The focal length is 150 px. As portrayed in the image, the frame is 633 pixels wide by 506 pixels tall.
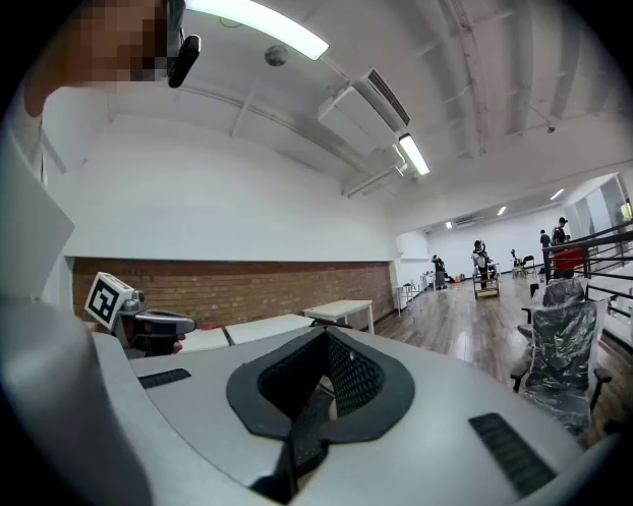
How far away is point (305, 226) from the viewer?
2.15m

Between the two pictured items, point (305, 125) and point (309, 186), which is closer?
point (305, 125)

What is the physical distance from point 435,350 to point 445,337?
449 mm

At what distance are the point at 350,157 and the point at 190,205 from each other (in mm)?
2513

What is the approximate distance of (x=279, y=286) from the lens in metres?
1.88

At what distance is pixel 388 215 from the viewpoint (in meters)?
3.93

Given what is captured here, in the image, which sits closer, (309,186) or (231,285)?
(231,285)

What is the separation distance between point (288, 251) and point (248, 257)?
19.60 inches

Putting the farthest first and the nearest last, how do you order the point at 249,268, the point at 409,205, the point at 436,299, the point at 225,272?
the point at 436,299 → the point at 409,205 → the point at 249,268 → the point at 225,272

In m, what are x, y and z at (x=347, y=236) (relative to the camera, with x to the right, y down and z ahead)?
(0.556, -0.293, 2.713)

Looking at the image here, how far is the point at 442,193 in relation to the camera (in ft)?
9.17

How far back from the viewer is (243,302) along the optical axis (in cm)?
156.6

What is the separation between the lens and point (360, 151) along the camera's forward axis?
1.76 meters

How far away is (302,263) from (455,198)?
11.596 ft

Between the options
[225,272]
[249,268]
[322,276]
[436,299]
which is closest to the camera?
[225,272]

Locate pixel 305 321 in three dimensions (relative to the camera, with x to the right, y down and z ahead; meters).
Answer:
(-0.110, 0.680, 1.463)

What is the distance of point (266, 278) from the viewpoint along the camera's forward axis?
5.868ft

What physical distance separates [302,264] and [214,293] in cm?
117.5

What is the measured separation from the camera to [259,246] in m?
1.67

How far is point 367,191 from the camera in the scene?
3.35 m

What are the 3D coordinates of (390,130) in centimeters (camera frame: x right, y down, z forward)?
(84.8, -144.1, 141.7)

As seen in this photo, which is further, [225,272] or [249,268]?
[249,268]

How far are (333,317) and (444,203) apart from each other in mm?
3470
